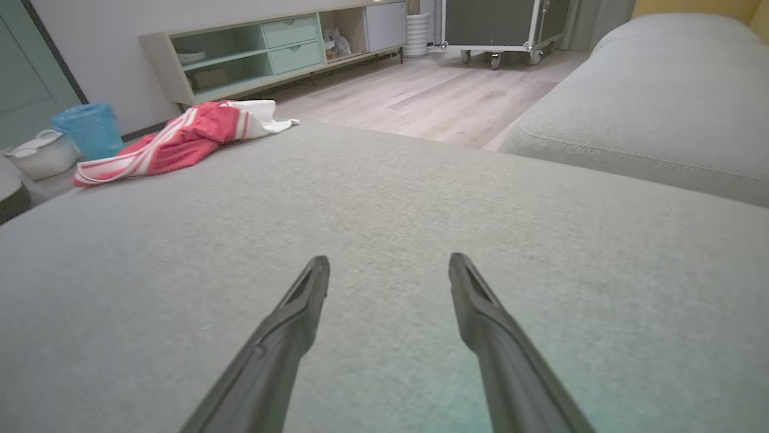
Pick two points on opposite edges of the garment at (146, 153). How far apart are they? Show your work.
Actual size: about 28.8 cm
Edges: (73, 181), (275, 104)
Apparent size = sqrt((275 - 73)^2 + (181 - 104)^2) = 216 px
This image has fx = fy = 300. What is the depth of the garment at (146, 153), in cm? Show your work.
Depth = focal length * actual size / apparent size = 300 * 28.8 / 216 = 40.0 cm
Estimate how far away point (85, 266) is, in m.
0.23
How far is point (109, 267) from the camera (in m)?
0.23
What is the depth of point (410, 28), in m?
2.77
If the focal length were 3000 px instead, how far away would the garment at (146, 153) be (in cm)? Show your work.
Depth = focal length * actual size / apparent size = 3000 * 28.8 / 216 = 400.0 cm
